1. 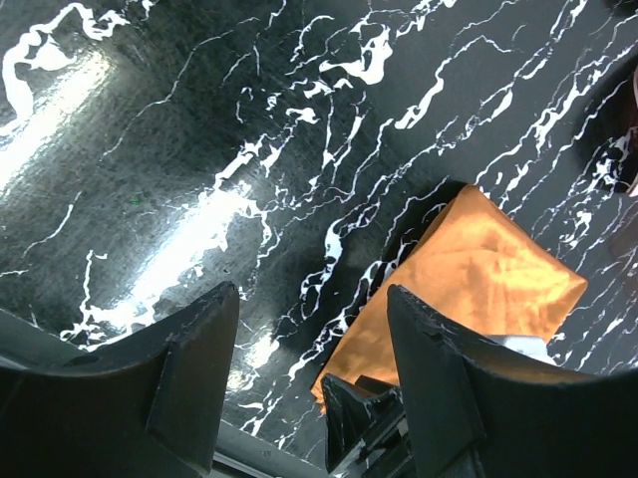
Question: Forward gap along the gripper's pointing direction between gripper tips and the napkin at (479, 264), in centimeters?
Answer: 14.2 cm

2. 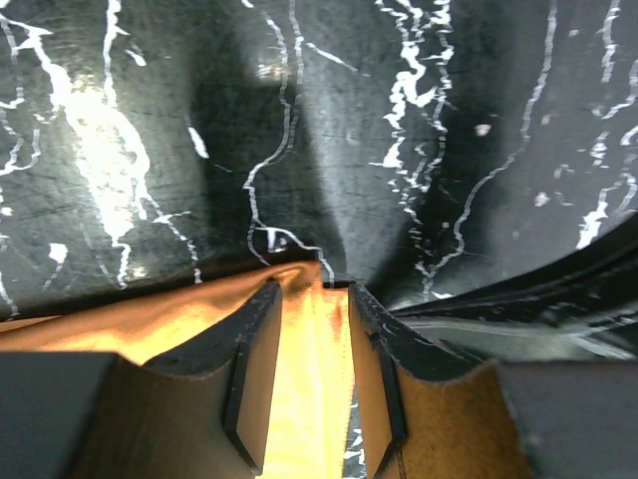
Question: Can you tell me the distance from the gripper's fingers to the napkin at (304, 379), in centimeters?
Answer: 4.8 cm

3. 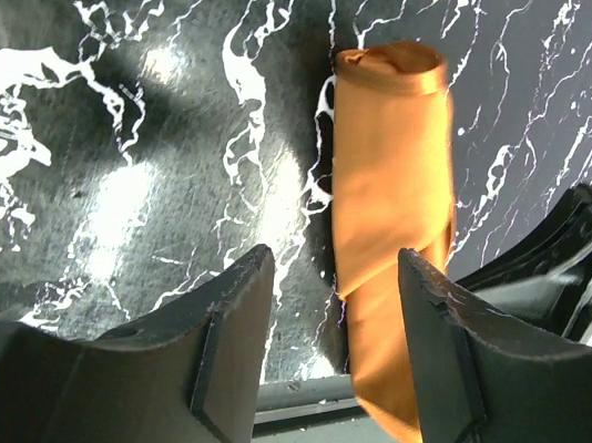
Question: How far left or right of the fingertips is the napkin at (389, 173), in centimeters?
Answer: right: 2.5 cm

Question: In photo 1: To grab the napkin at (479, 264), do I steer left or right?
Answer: right

